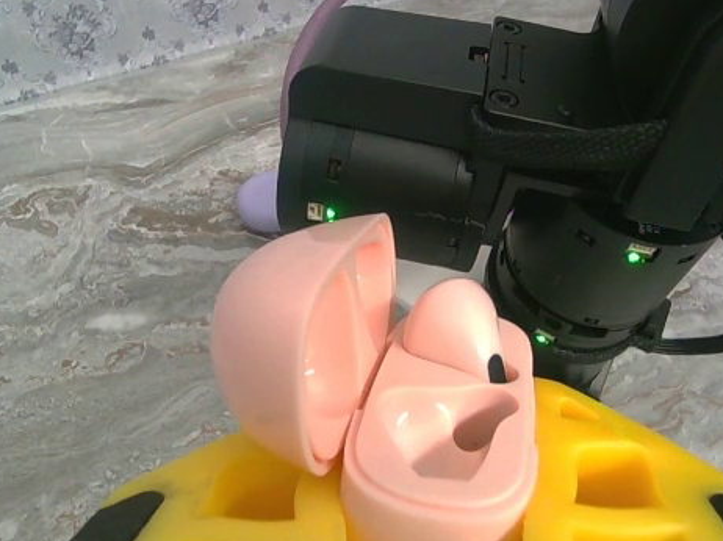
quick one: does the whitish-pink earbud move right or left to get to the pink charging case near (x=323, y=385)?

left

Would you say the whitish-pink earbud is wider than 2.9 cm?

no

